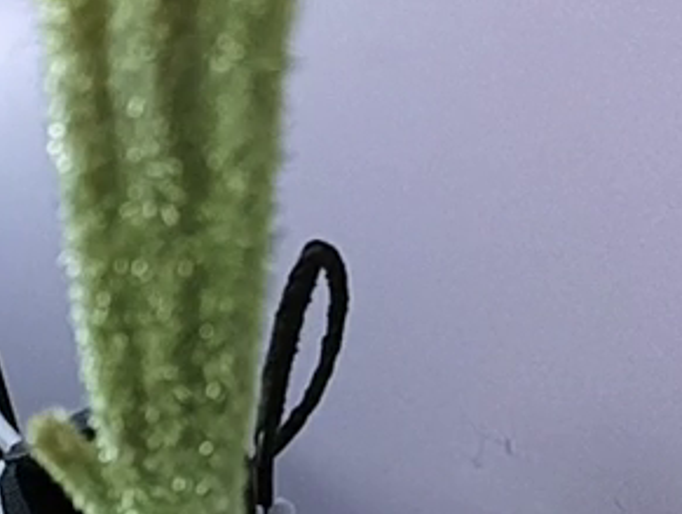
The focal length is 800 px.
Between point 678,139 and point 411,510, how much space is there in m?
0.39

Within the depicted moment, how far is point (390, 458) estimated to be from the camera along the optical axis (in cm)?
68.3

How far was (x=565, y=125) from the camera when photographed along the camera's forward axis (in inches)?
24.98

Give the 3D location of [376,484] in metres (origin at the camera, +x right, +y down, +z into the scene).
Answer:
(0.034, 0.198, 0.687)

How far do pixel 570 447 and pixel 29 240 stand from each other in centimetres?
50.8

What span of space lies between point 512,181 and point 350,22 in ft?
0.59

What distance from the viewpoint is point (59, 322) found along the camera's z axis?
0.67 metres

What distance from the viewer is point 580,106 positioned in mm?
632

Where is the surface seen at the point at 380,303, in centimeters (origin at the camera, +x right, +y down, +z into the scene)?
(3.3, 3.8, 66.4)

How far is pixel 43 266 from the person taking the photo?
0.67 meters

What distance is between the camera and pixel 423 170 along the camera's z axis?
2.120 feet

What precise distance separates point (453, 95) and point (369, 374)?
0.790ft

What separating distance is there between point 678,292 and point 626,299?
0.157 ft

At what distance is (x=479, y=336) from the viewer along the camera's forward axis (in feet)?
2.18

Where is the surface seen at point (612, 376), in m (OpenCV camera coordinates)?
(0.236, 0.096, 0.661)

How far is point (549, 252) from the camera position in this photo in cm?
65.0

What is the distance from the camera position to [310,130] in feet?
2.12
